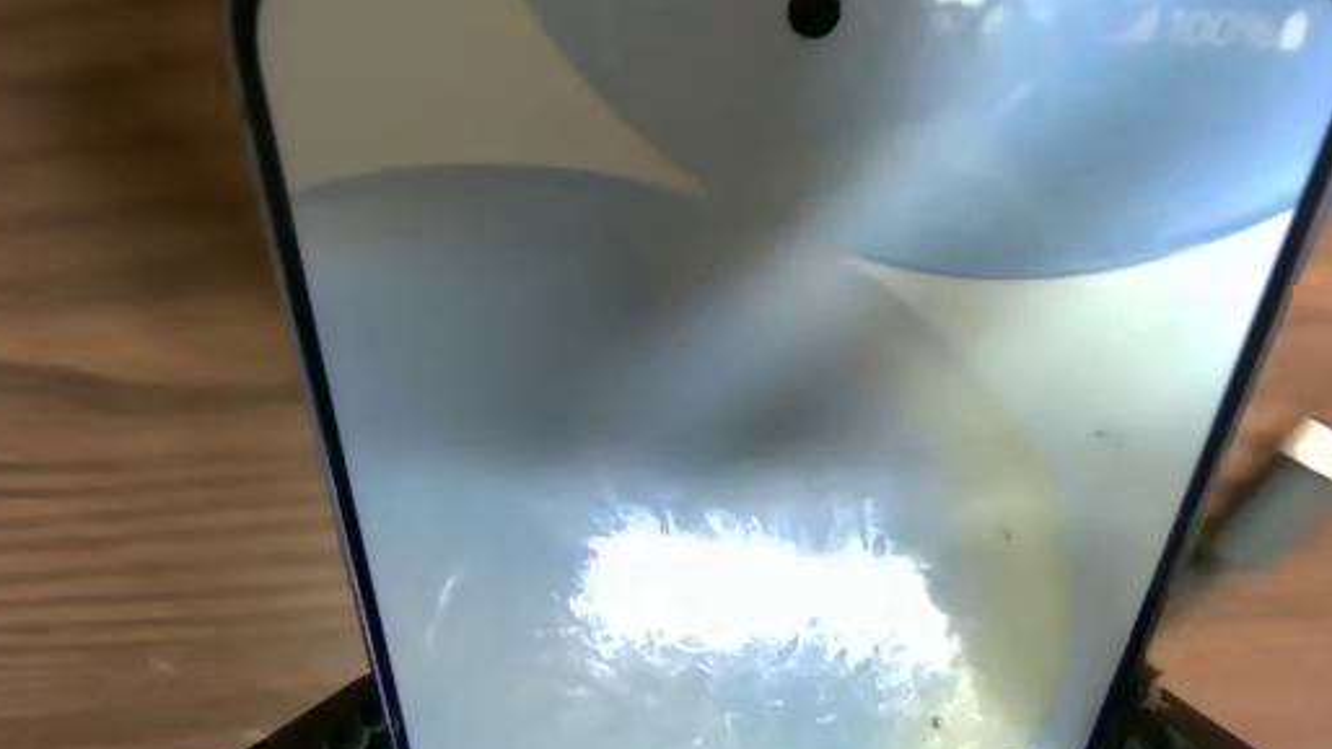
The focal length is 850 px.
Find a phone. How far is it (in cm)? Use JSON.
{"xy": [791, 242], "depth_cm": 6.5}
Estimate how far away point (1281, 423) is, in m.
0.134
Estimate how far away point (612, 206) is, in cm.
6.4
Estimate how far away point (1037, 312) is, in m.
0.067
